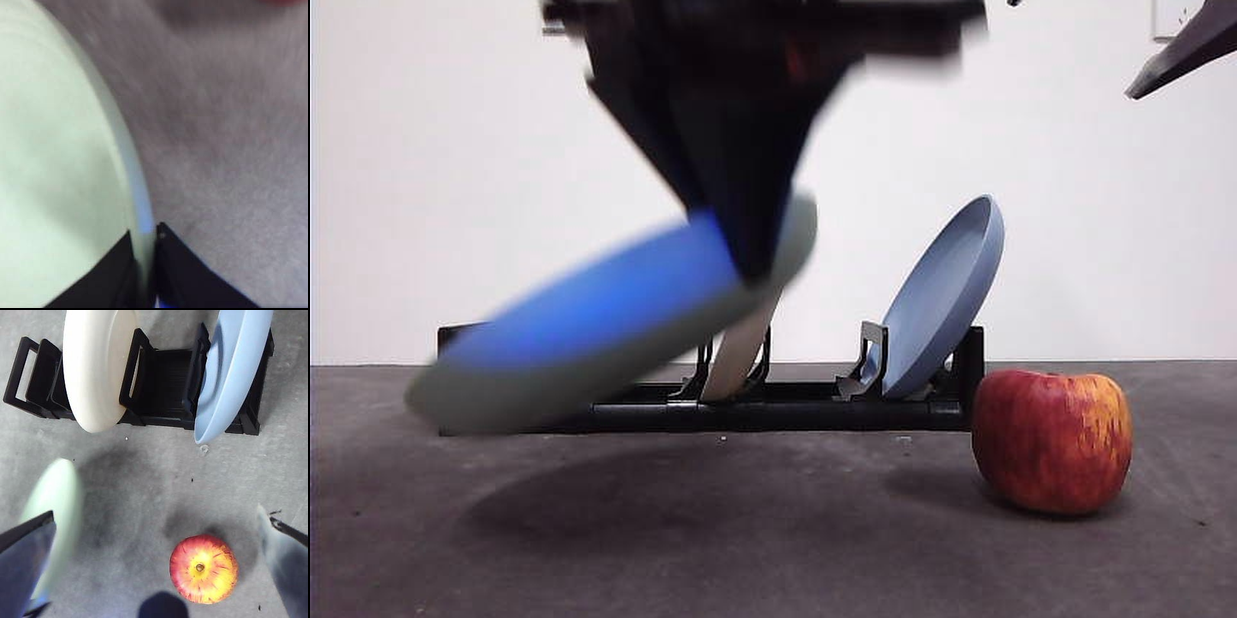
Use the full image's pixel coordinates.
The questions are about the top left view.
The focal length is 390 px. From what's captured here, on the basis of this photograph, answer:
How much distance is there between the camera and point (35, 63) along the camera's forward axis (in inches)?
6.37

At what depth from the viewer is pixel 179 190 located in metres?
0.242

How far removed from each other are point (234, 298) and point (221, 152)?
16.1 centimetres

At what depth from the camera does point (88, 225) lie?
173mm

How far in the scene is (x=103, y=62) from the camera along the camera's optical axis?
0.865ft

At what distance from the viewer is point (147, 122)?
9.92 inches

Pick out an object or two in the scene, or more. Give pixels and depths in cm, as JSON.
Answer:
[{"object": "green plate", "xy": [7, 167], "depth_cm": 20.2}]

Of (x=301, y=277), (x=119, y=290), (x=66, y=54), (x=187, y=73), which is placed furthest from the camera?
(x=187, y=73)

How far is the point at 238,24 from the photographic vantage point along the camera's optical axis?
246 mm

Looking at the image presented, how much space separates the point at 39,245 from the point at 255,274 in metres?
0.124

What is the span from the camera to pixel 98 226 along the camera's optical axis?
0.167m

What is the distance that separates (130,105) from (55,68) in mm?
104

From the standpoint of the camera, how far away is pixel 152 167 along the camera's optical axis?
0.248m

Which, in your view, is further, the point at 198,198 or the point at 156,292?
the point at 198,198

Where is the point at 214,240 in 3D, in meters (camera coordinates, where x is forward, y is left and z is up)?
(0.234, -0.036, -0.052)

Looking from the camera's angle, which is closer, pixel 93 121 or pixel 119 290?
pixel 119 290

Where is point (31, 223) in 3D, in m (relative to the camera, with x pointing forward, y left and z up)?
(0.198, 0.063, -0.036)

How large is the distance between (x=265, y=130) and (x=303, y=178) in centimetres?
3.5
